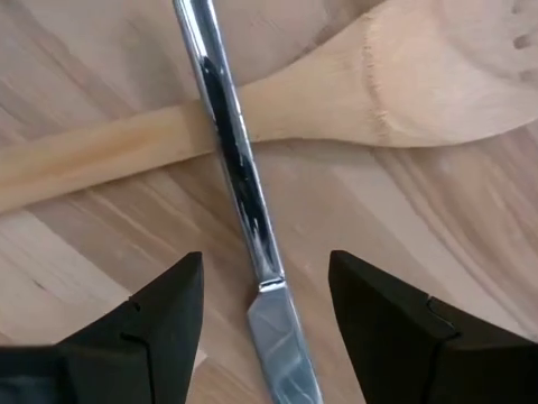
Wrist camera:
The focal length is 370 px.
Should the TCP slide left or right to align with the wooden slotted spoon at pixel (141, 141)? Easy: left.
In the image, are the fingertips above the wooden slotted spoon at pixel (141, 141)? No.
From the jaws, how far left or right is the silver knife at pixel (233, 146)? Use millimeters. About 13mm left.
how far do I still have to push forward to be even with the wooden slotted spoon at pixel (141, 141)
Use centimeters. About 2.8cm, forward only.
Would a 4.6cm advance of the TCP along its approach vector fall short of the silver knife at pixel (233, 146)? No.
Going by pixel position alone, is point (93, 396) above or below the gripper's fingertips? Point (93, 396) appears below the gripper's fingertips in the picture.
